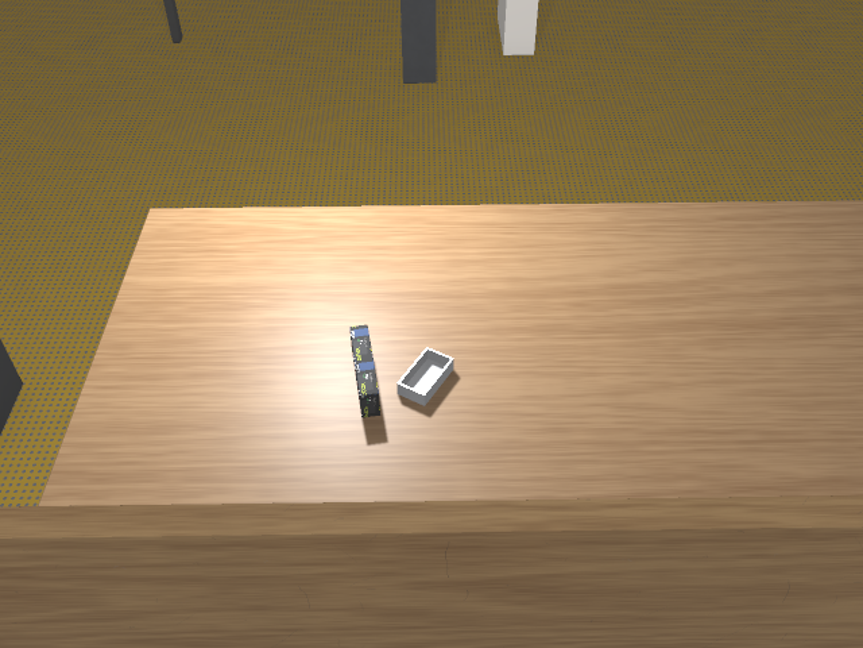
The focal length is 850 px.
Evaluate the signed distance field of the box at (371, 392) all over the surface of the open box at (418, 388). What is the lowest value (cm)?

Around 2.7 centimeters

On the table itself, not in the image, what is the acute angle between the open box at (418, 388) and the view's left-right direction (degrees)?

Around 59 deg

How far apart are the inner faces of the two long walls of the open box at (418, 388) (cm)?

Around 3.7 centimeters

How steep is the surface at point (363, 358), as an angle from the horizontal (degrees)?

Around 0 deg

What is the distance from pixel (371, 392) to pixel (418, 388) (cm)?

Around 8.4 centimeters

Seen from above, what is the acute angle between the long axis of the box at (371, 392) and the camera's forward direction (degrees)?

Around 9 deg

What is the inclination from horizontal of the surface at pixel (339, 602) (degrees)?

Around 90 deg

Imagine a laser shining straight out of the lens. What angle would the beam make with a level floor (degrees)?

Around 44 deg

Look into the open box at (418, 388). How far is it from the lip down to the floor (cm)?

Around 1.8 centimeters

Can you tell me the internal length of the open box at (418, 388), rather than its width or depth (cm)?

Around 7.2 centimeters

